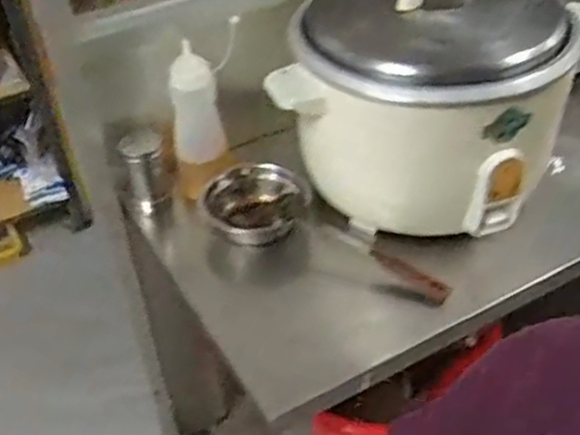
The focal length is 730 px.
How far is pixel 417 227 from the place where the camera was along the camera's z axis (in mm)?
1024

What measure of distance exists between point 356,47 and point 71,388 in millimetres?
1379

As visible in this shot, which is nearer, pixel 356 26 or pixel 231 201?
pixel 356 26

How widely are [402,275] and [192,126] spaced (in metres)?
0.373

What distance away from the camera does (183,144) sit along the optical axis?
1.113 metres

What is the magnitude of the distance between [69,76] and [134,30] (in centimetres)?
15.5

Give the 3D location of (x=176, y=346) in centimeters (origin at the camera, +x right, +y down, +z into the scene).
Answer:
(-21.9, 24.8, 139.6)

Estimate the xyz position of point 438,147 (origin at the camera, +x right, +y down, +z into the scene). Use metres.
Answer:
(0.182, -0.085, 0.918)

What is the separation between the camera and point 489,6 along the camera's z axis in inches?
38.93

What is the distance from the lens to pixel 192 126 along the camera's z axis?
108.0 cm

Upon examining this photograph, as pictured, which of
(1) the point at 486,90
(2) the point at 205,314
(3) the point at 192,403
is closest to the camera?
(1) the point at 486,90

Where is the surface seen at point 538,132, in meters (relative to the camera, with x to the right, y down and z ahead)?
(0.307, -0.104, 0.925)

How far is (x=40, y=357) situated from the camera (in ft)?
7.048

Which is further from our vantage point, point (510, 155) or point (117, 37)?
point (117, 37)

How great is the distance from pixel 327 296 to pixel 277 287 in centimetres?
7.4

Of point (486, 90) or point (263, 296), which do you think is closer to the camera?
point (486, 90)

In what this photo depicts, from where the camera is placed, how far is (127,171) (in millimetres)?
1079

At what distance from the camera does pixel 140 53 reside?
1.073 m

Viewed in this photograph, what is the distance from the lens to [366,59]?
0.890 m

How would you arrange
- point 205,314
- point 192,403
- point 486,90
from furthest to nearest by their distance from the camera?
1. point 192,403
2. point 205,314
3. point 486,90

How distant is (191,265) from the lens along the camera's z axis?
104.0 centimetres

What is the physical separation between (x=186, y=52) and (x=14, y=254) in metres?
1.393

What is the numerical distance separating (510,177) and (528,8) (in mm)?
244
